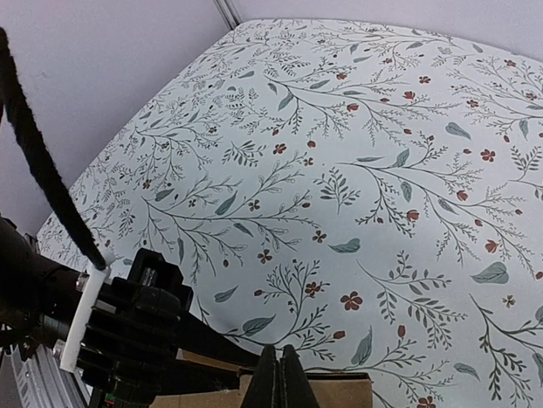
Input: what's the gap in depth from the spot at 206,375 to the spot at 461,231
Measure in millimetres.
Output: 91 millimeters
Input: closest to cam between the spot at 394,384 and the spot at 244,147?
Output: The spot at 394,384
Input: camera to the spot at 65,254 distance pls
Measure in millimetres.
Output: 411 millimeters
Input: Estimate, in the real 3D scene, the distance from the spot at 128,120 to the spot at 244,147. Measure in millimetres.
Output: 396 millimeters
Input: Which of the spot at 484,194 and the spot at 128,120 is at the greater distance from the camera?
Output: The spot at 128,120
